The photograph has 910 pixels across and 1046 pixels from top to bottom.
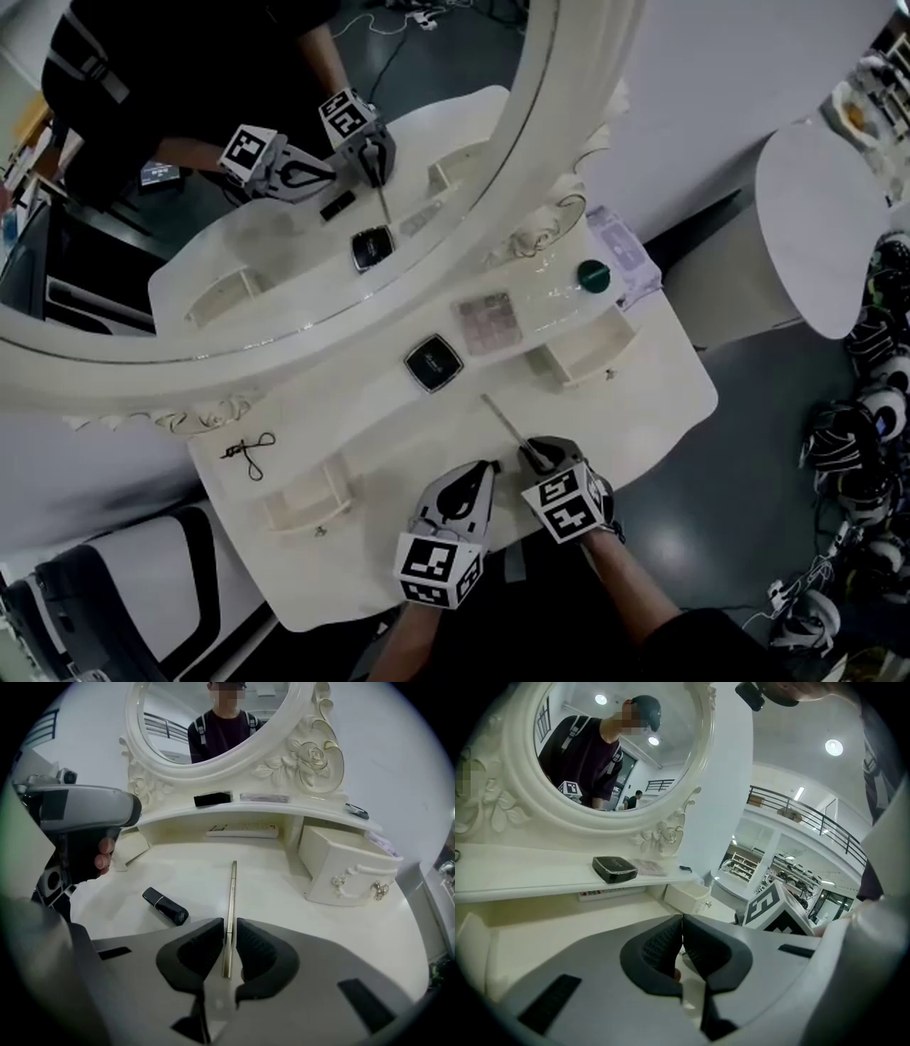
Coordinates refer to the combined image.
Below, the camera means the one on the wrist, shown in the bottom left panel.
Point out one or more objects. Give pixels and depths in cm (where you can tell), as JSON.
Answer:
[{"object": "small drawer", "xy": [348, 868]}, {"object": "black lipstick tube", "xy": [165, 905], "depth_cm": 11.6}, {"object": "thin gold eyebrow pencil", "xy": [230, 896], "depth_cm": 13.9}]

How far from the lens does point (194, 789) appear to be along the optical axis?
0.828ft

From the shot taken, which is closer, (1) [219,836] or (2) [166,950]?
(2) [166,950]

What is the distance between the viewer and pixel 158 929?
11.0 centimetres

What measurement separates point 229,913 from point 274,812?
0.496ft

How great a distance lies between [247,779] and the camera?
213mm

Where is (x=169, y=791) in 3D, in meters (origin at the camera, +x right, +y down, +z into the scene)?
(-0.184, -0.231, 0.270)

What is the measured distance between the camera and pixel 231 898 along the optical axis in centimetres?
13.6

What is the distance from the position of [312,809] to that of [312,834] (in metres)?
0.036

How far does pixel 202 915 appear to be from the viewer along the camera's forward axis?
12.2cm

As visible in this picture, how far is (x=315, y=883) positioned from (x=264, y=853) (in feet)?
0.378

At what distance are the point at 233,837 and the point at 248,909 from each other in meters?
0.187

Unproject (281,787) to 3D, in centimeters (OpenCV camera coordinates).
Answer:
(12.0, -18.2, 20.5)

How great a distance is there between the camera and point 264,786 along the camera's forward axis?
0.707ft

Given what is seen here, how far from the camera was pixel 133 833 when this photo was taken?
0.256 metres

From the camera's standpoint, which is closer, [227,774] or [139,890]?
[139,890]

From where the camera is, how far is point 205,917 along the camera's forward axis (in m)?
0.120

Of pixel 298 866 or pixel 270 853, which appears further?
pixel 270 853
